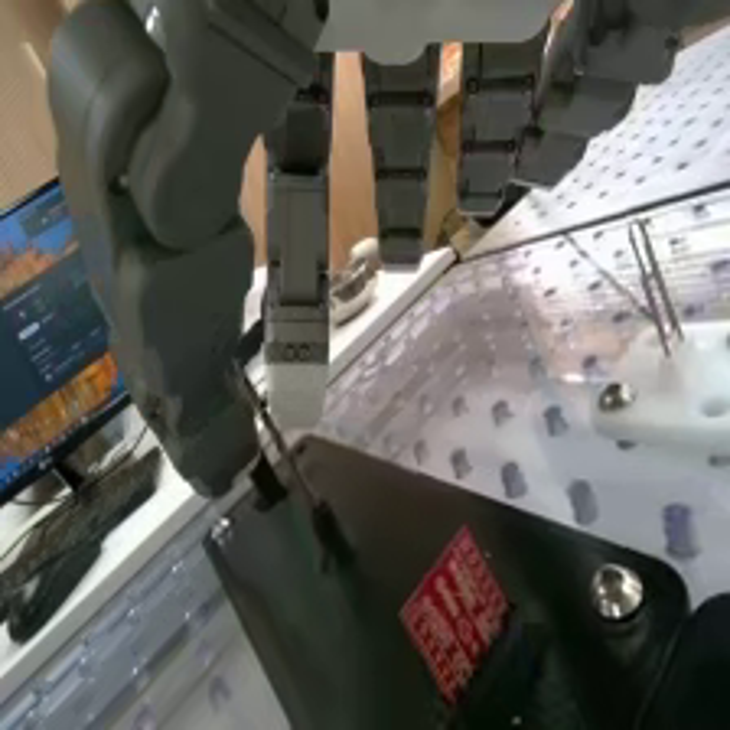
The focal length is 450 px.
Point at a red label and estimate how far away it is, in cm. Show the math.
Position in the image: (457, 611)
Opposite edges: (421, 587), (492, 640)
Span in pixels = √((492 - 421)² + (640 - 587)²) = 89 px
Actual span ≈ 1.8 cm
Distance = focal length × actual span / span in pixels = 450 × 1.8 / 89 = 9.1 cm
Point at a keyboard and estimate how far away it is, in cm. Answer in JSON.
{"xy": [40, 591], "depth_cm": 49.0}
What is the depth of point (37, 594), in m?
0.488
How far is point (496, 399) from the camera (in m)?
0.185
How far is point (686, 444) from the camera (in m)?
0.113
